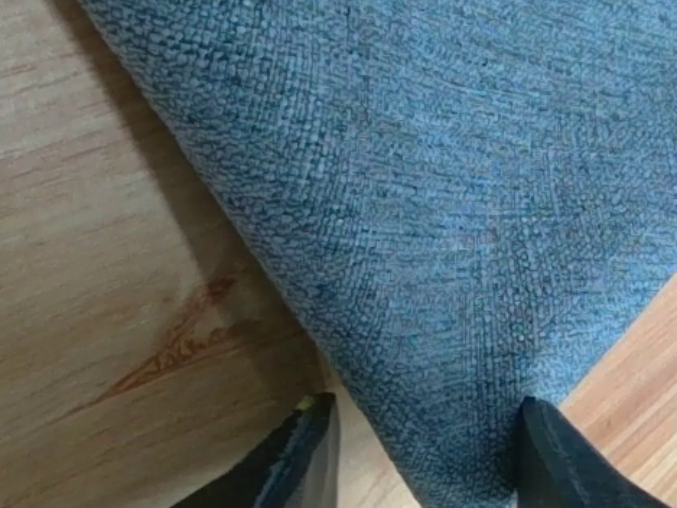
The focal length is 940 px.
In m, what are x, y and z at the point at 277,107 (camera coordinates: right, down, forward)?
(-0.007, -0.018, 0.120)

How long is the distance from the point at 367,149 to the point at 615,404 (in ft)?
0.40

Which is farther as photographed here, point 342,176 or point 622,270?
point 622,270

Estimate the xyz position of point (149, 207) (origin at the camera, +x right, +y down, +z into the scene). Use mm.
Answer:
(-24, -6, 123)

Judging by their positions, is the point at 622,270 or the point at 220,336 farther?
the point at 622,270

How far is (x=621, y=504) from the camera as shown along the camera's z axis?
95 mm

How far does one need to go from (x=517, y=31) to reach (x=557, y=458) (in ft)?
0.23

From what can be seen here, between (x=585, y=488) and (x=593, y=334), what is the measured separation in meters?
0.07

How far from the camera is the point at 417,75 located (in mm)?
135

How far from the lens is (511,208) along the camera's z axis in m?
0.15

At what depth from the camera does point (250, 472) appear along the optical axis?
0.11 metres

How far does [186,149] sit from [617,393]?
140mm

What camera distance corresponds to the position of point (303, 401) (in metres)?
0.14

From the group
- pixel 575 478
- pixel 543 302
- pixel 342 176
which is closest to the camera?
pixel 575 478

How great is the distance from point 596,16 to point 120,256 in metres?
0.09

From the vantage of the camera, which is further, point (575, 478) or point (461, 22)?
point (461, 22)

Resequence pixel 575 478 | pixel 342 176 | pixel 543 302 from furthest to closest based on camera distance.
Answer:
pixel 543 302, pixel 342 176, pixel 575 478

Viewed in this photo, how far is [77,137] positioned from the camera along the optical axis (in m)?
0.11

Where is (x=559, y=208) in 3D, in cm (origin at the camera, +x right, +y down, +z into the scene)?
(3.7, -0.8, 15.6)

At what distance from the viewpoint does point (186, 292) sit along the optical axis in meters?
0.13

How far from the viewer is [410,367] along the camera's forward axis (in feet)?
0.45

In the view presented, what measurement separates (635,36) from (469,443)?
78mm

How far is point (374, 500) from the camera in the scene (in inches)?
6.68
